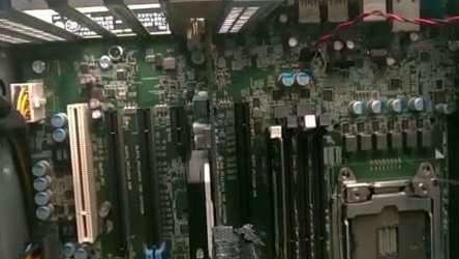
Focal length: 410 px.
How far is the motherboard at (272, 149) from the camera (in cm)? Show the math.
Real size ~ 27.5 cm
Edges: (31, 145), (448, 153)
Size in pixels = sqrt((448 - 31)**2 + (153 - 145)**2) = 417 px
Distance from the camera = focal length * real size / size in pixels = 410 * 27.5 / 417 = 27.0 cm
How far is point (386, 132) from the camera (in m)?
0.269
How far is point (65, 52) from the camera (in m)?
0.255
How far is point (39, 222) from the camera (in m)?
0.259
